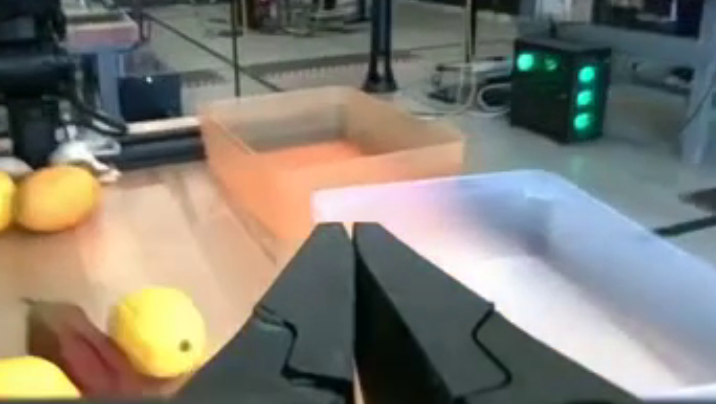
Q: What's the range from the camera to the surface at [428, 275]?
[a] 0.15 meters
[b] 0.09 meters
[c] 0.43 meters
[d] 0.25 meters
A: b
Q: Give me the range from the camera to the surface at [631, 78].
[a] 4.46 meters
[b] 3.15 meters
A: a
Q: Is the surface at [174, 124] farther from the camera than the surface at [543, 143], or is it the other way around?
[a] the surface at [543, 143]
[b] the surface at [174, 124]
A: a
Q: What's the z-distance of the surface at [5, 377] from the camera?
[a] 0.31 meters
[b] 0.09 meters
[c] 0.59 meters
[d] 0.17 meters
A: a
Q: Estimate the distance between the camera and the surface at [449, 7].
[a] 4.88 meters
[b] 10.44 meters
[c] 15.28 meters
[d] 7.14 meters
A: a
Q: Say the depth of the surface at [614, 114].
[a] 6.08 meters
[b] 2.52 meters
[c] 9.44 meters
[d] 3.92 meters
A: d
